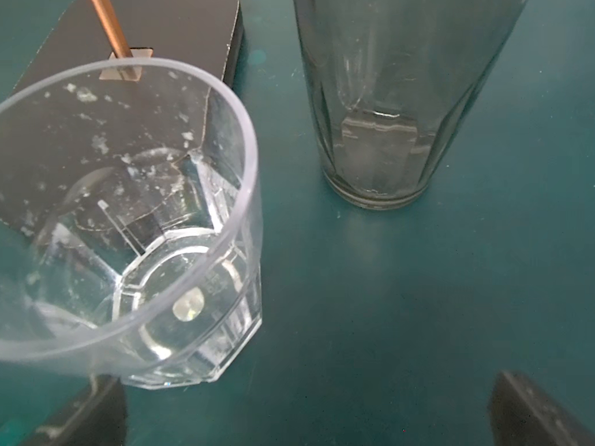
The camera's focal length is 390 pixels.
Query: In the wrist view, how should the gripper be shifted to sit in line with the stand seen at (154, 16) in metres? Roughly is fine. Answer in a sentence.
Result: For a straight-on approach to the stand seen at (154, 16), shift the end effector 0.10 m to the left and 0.06 m up.
Query: With 0.1 m more along my pointing direction, would I still be short of the stand seen at (154, 16)? Return a boolean.
Result: true
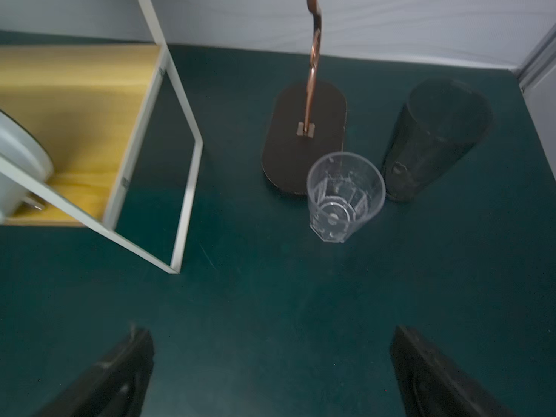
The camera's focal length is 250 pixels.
Query: In the wrist view, how should the gripper be shifted to sit in line with the dark cup seen at (435, 136) in metres? Roughly is fine. Answer in a sentence.
Result: For a straight-on approach to the dark cup seen at (435, 136), shift the end effector 0.16 m to the right and 0.03 m up.
Query: With 0.1 m more along my pointing direction, would I still be short of the dark cup seen at (435, 136)? Return a boolean.
Result: true
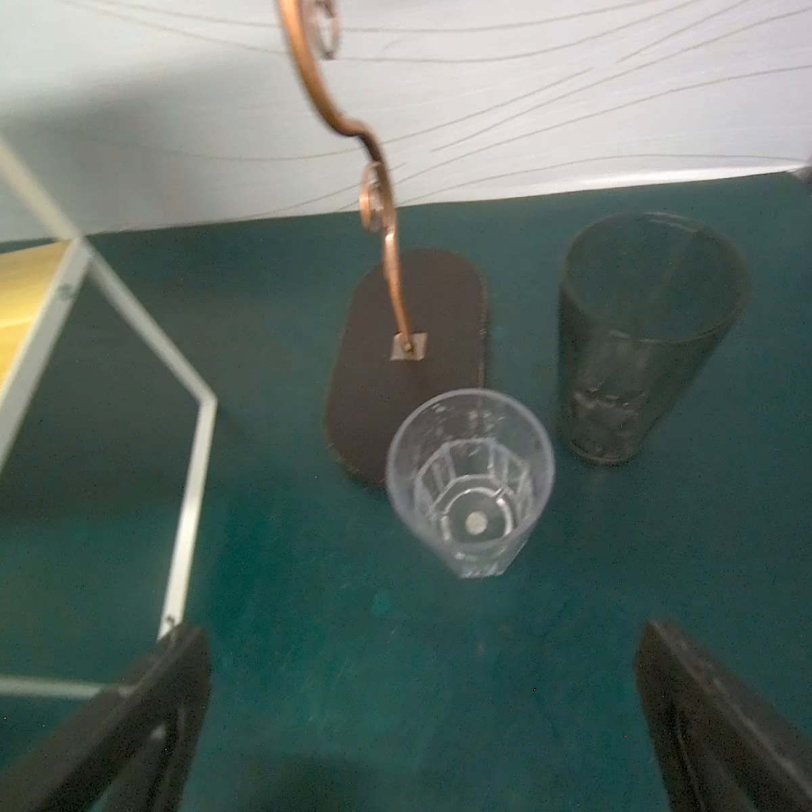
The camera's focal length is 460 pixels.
Query: With 0.38 m more along my pointing direction, would I still be short of the copper scroll stand seen at (411, 366)? Return a boolean.
Result: false
